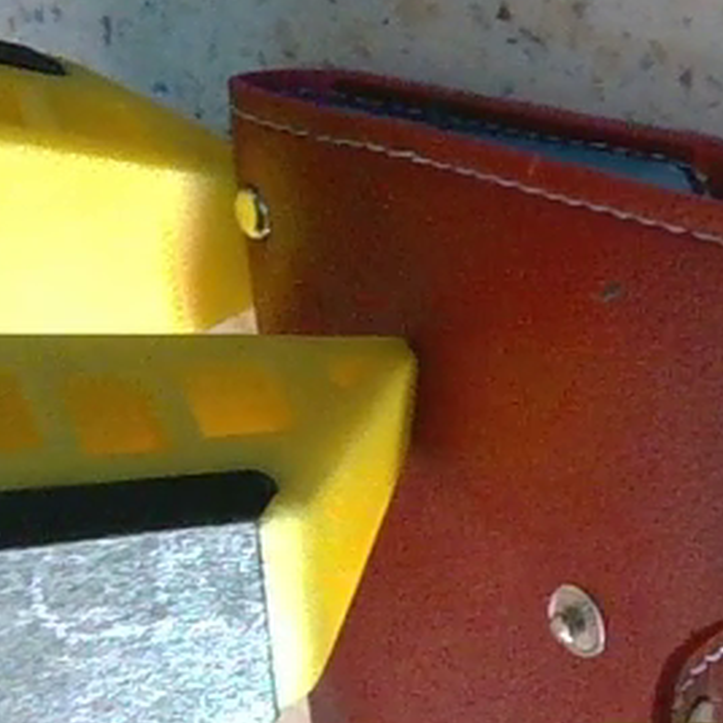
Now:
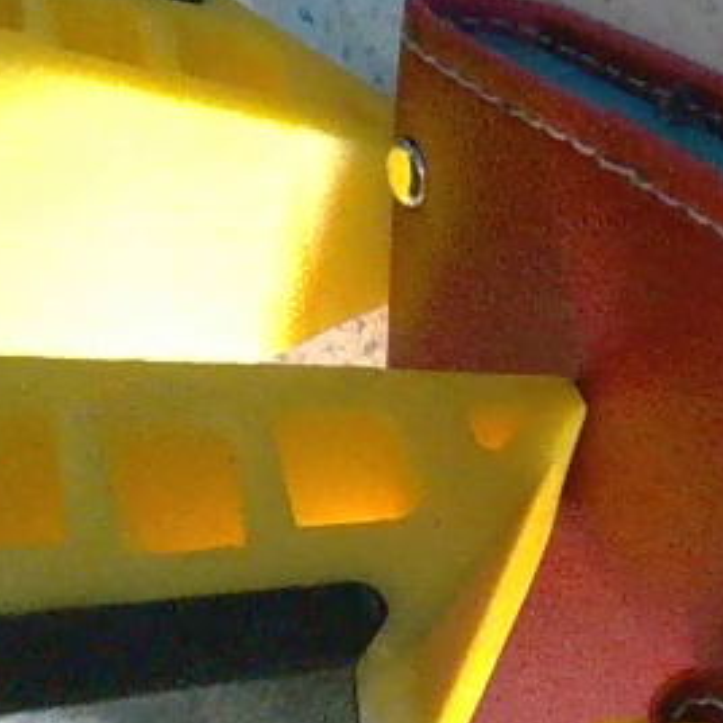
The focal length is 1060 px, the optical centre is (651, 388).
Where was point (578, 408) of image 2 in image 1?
[409, 357]
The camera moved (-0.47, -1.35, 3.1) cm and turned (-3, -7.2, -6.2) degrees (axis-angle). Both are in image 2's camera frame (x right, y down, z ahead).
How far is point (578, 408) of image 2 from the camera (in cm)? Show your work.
Same point in image 1: (409, 357)
Lens distortion: small
Without the rotation = (409, 357) rotated by (3, 7.2, 6.2) degrees = (553, 284)
Disparity in y = 284 - 408 = -124 px
Pixels from centre = 284 - 388 = -104 px
Depth = (focal length * move down - pixels from centre * move ahead) / disparity = (1060 * (-1.35) - (-104) * 3.1) / (-124) = (-1431 - (-322.4)) / (-124) = -1108.6 / (-124) = 8.9 cm
